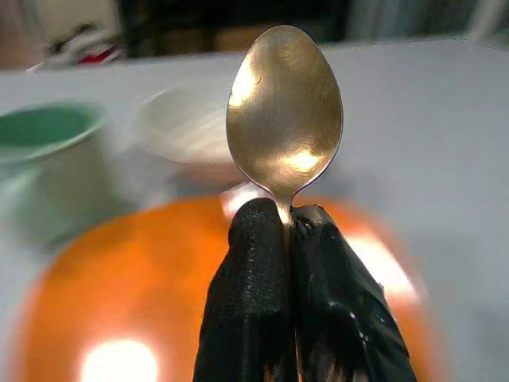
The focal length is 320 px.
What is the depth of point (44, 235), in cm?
21.9
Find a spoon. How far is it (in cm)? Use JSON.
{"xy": [285, 109], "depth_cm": 11.4}
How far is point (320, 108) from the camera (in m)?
0.113
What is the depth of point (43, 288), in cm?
19.6
